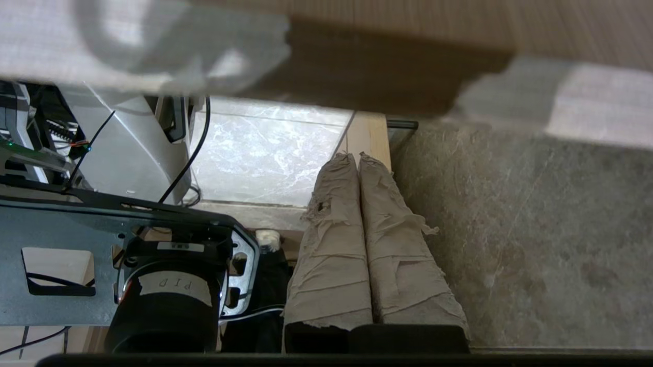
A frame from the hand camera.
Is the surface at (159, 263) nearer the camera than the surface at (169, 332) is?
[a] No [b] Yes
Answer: a
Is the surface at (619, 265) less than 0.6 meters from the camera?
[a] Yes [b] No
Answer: a
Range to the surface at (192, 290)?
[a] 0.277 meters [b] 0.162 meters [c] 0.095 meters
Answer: a
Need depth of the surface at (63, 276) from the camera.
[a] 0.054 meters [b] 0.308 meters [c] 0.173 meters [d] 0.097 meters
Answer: b
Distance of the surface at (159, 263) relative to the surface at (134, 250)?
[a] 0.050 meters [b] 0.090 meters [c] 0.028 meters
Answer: c
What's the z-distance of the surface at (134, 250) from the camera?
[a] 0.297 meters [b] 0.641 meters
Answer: a
